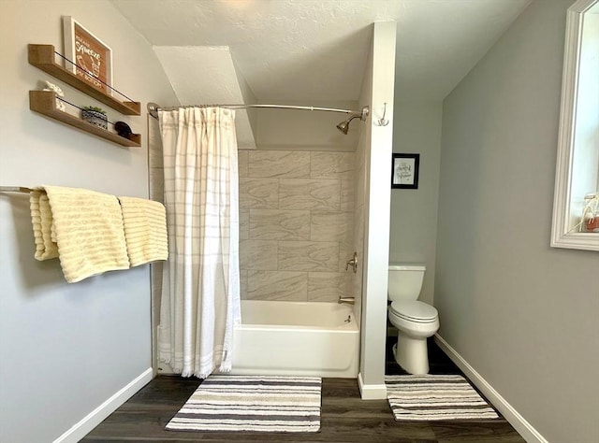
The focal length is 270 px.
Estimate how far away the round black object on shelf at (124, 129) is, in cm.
150.3
